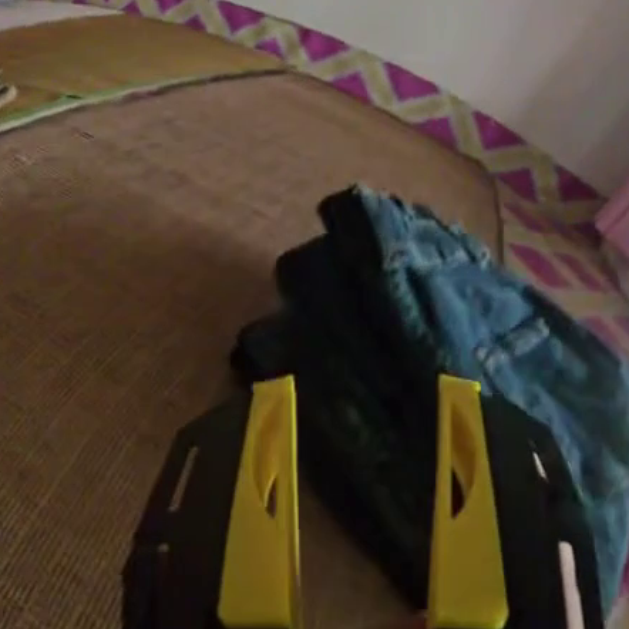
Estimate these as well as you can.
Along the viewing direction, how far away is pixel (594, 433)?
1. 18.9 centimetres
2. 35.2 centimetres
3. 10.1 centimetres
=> 2
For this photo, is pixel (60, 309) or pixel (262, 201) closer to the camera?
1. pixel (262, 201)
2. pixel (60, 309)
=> 2
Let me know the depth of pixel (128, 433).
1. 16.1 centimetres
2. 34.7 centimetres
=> 2
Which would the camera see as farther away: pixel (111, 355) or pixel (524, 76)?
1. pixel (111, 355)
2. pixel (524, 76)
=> 2
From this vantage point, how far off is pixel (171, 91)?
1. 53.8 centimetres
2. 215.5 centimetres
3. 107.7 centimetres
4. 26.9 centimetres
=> 3
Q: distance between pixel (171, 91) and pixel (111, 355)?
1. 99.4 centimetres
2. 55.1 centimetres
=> 1
